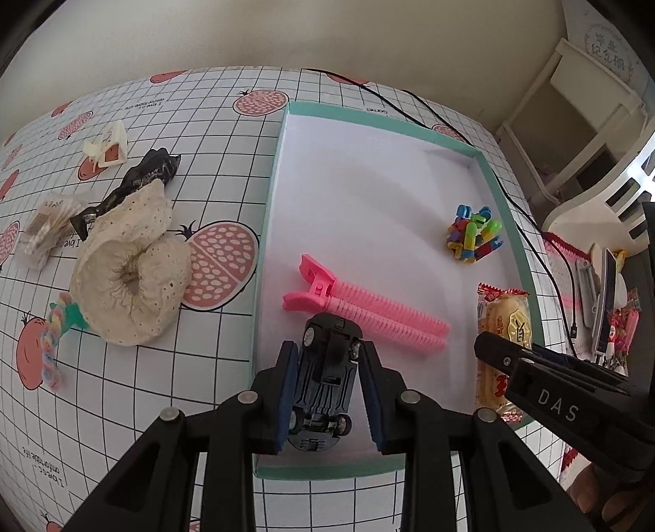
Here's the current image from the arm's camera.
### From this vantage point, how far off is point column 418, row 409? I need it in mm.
67 mm

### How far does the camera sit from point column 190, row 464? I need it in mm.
52 mm

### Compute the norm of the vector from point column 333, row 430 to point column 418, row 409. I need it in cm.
6.0 cm

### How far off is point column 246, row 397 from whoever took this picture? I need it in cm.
7.3 cm

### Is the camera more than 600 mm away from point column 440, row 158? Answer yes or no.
no

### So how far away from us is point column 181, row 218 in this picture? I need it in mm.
175 mm

